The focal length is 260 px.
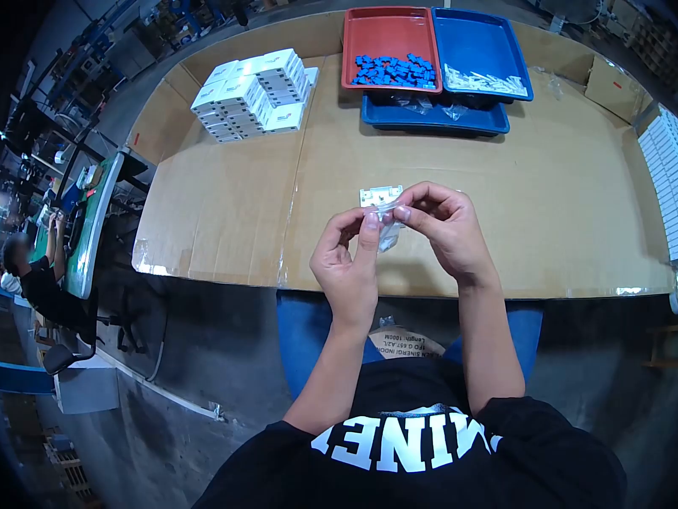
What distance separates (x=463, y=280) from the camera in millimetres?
305

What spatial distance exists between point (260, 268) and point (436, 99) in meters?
0.601

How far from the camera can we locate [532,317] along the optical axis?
45.7 centimetres

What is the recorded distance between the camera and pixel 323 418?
316mm

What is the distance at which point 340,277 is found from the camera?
279 mm

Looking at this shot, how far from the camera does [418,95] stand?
551mm

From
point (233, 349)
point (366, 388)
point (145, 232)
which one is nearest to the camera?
point (366, 388)

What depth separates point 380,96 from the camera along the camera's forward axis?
57.5 centimetres

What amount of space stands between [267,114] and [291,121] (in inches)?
3.38

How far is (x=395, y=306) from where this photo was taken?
1094mm

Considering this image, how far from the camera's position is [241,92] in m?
0.492

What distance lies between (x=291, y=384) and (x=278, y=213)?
384 millimetres

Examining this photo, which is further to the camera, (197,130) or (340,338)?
(197,130)

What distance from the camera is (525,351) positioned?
1.391 ft

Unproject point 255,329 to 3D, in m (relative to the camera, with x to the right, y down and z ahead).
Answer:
(-0.436, 0.381, 1.262)

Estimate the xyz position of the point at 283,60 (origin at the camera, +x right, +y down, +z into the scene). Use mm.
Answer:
(-141, -465, 490)

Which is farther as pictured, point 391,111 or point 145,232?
point 145,232

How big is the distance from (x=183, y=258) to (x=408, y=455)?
2.141ft

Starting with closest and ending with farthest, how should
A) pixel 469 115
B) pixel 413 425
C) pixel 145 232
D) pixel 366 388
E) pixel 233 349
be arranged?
pixel 413 425
pixel 366 388
pixel 469 115
pixel 145 232
pixel 233 349

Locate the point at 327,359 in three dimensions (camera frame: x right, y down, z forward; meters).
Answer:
(-0.015, 0.132, 0.312)

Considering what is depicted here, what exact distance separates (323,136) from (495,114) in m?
0.451

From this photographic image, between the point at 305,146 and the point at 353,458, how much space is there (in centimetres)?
63.7

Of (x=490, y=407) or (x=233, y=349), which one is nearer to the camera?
(x=490, y=407)
